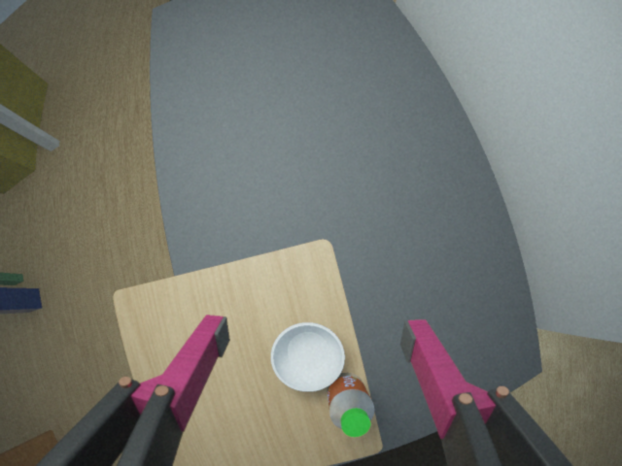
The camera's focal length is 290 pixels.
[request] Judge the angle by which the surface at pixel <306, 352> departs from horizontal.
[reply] about 0 deg
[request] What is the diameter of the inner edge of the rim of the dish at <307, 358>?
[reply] about 3.3 inches
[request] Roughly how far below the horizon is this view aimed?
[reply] about 81 deg
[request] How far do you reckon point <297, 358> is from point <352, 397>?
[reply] about 4.0 inches
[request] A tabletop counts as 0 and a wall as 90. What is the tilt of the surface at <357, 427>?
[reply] about 0 deg
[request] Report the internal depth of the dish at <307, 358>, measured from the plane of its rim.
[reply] about 1.3 inches
